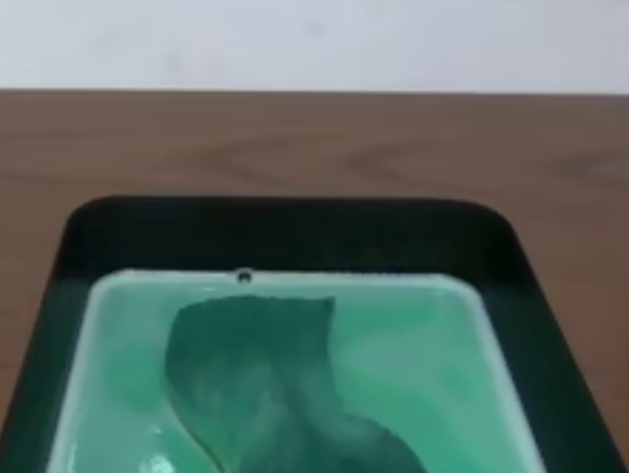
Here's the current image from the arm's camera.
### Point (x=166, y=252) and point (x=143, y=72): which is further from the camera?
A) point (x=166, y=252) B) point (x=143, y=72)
B

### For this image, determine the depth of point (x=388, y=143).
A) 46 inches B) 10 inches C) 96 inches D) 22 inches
D

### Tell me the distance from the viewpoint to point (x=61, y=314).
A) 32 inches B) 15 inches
B

